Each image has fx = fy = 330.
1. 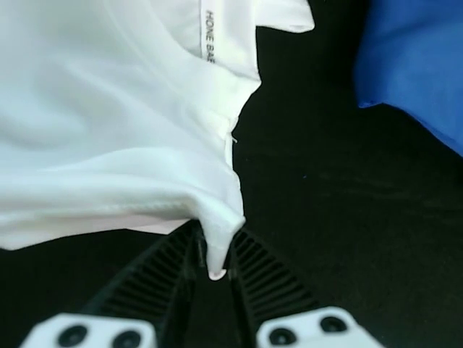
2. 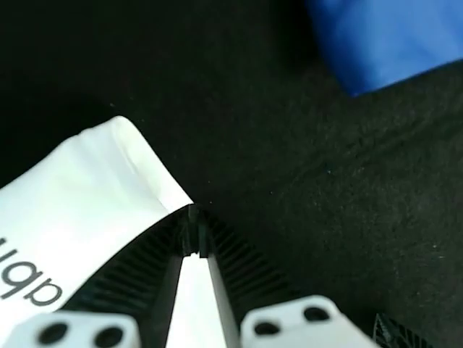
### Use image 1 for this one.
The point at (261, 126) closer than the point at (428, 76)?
no

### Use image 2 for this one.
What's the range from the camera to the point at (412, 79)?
That's 17.8 cm.

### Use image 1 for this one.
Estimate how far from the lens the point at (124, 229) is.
It's 17.0 cm away.

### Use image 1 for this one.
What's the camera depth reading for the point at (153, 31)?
15.0 cm or so.

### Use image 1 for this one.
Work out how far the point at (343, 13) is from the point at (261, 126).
Roughly 7.3 cm.

